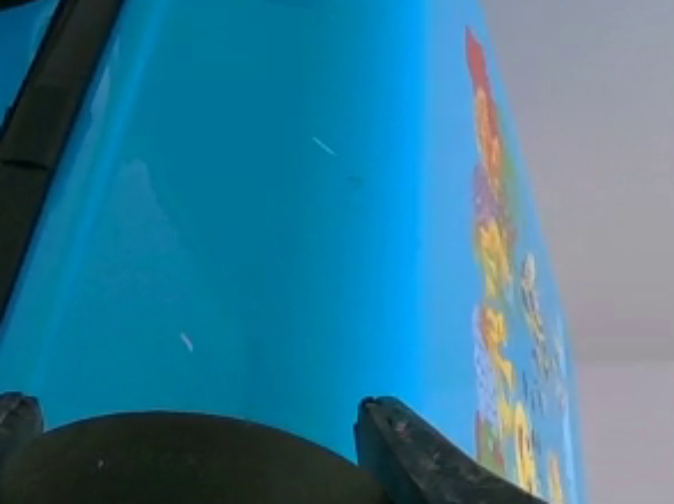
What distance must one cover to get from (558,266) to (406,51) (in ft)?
2.06

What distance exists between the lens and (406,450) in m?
0.12

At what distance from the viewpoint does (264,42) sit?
0.825 feet

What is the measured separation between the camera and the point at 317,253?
19.5cm

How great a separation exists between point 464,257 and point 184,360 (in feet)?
0.36

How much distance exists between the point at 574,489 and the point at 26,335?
0.33 metres

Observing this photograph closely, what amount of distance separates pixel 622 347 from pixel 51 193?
859 mm

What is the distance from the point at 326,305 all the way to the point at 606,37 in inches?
18.44

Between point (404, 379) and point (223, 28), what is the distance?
0.12 m

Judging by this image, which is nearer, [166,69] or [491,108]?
[166,69]

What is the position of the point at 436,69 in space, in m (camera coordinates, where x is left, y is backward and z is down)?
(-0.029, -0.275, -0.054)

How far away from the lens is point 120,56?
261 mm

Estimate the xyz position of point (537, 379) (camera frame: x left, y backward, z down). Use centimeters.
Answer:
(-8.3, -38.4, 5.4)

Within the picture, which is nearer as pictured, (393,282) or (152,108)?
(393,282)

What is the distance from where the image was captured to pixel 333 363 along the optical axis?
177mm

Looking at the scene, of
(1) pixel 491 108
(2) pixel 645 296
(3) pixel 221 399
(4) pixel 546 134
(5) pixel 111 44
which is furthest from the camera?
(2) pixel 645 296

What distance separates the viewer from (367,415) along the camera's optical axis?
0.444 ft

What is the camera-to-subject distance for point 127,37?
0.27 meters

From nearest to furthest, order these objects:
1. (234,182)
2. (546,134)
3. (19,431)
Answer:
(19,431) → (234,182) → (546,134)

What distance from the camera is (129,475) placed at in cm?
9.8

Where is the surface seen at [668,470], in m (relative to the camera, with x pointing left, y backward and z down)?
(-0.339, -0.949, 0.226)

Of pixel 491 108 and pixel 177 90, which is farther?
pixel 491 108

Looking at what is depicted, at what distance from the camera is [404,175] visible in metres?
0.22
